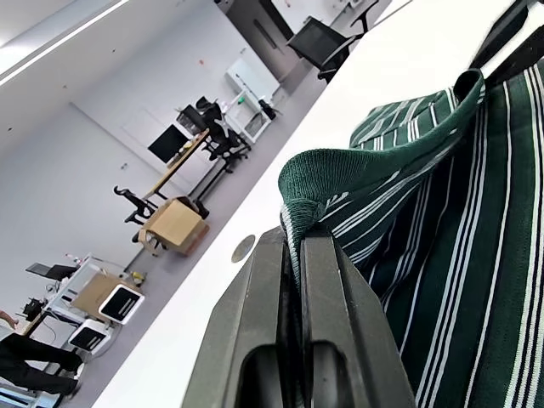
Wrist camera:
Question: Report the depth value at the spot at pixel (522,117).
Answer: The spot at pixel (522,117) sits about 201 mm away.

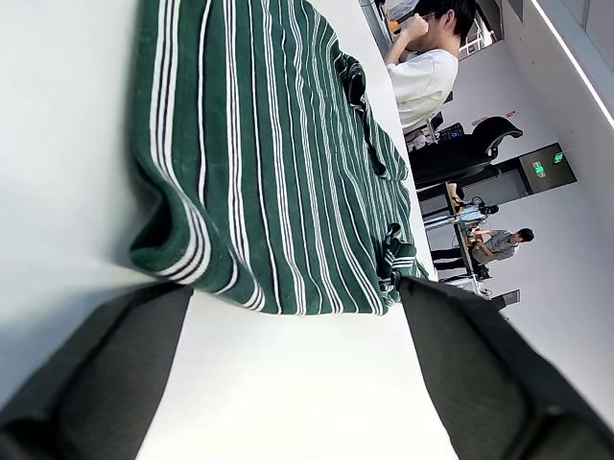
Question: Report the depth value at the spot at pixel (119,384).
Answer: The spot at pixel (119,384) sits about 64 mm away.

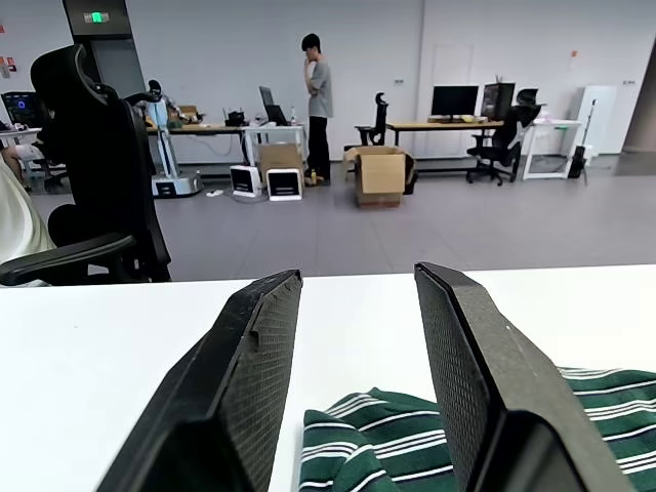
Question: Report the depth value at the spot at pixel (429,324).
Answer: The spot at pixel (429,324) sits about 83 mm away.

